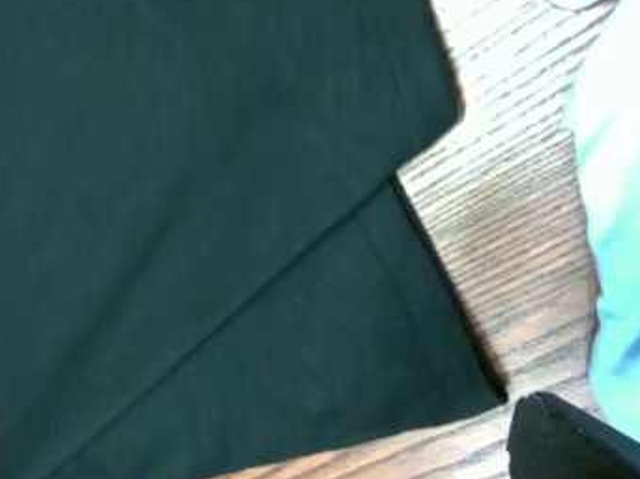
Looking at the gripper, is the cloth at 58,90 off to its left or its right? Left, no doubt.
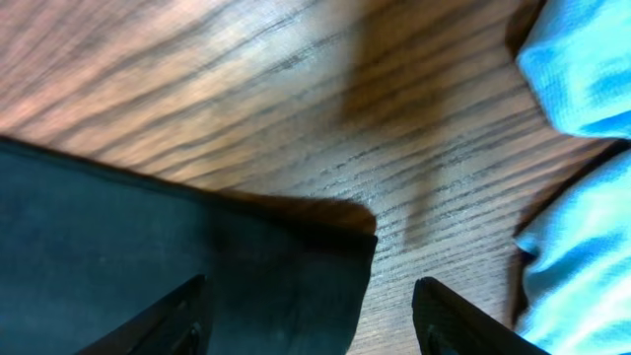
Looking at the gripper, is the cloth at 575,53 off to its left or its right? Right, no doubt.
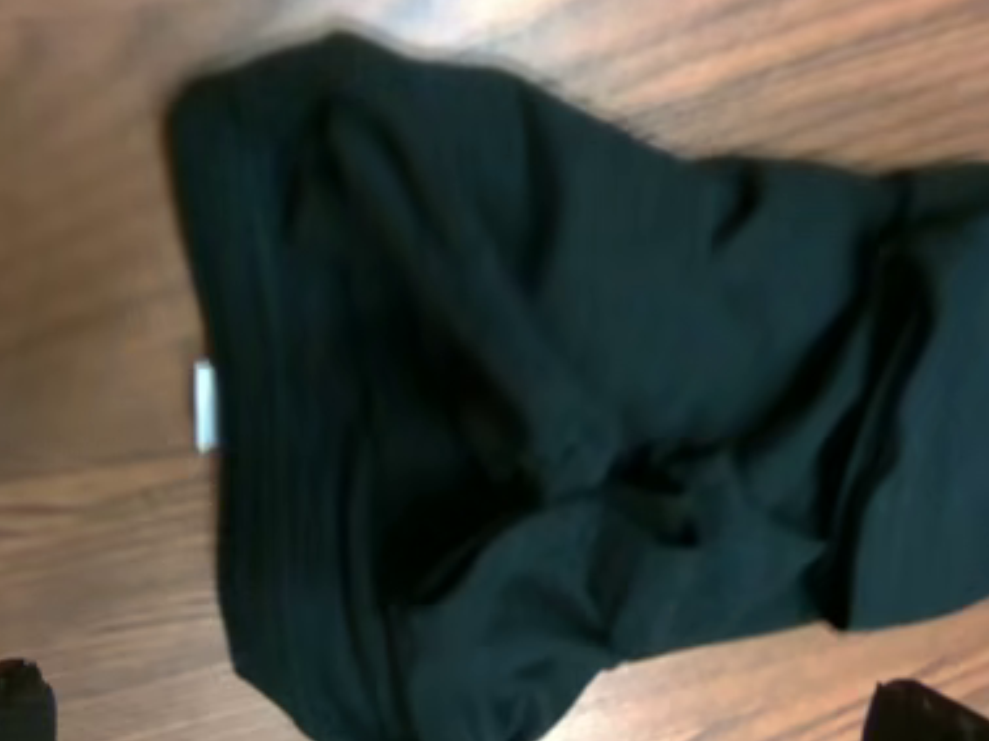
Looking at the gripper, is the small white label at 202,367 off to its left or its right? Left, no doubt.
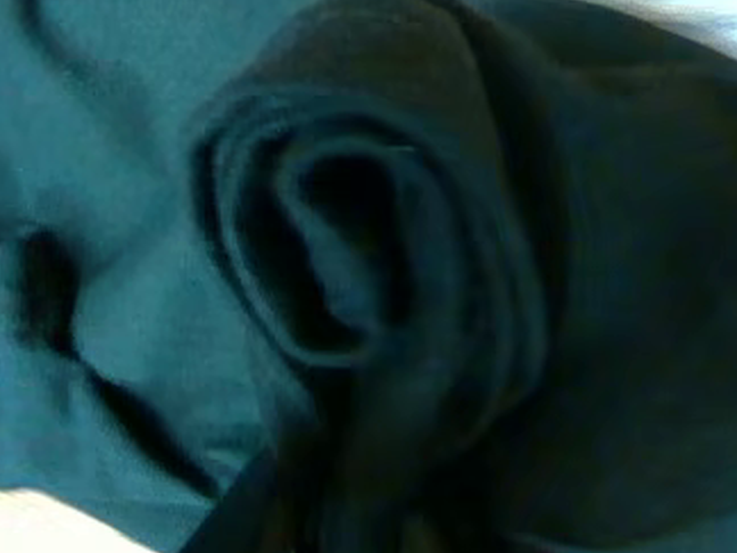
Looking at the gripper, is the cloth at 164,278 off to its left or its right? Left, no doubt.
